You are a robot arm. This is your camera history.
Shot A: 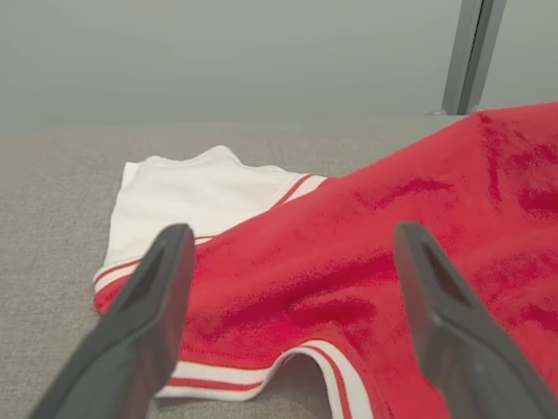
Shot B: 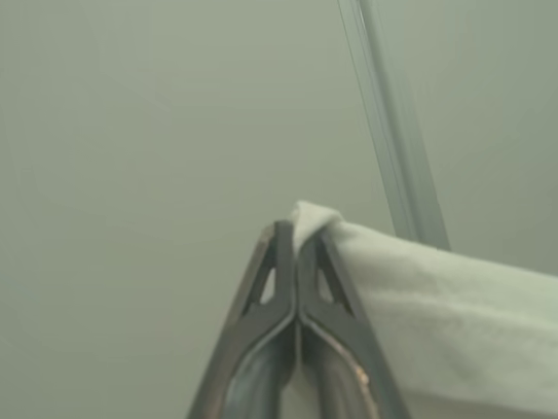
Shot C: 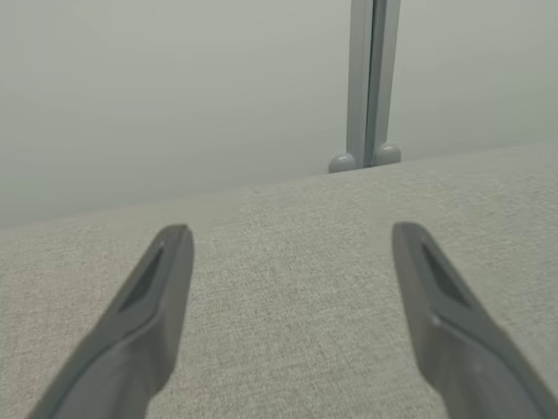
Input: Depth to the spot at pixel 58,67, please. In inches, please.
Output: About 21.8 inches.
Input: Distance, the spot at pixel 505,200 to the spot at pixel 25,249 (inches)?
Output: About 12.1 inches.
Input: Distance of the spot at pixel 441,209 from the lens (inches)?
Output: About 12.6 inches.
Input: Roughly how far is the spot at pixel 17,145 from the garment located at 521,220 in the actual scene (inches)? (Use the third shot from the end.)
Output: About 15.7 inches.
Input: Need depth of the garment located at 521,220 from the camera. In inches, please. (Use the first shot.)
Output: About 11.6 inches.
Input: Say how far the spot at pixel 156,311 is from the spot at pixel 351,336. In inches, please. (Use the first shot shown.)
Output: About 6.3 inches.
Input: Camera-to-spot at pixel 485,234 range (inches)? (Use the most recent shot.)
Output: About 11.4 inches.
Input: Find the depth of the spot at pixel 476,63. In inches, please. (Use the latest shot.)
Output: About 27.1 inches.
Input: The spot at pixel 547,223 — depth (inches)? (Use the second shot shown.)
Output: About 18.8 inches.
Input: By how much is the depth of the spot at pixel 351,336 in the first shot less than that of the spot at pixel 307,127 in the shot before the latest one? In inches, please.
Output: 9.0 inches.
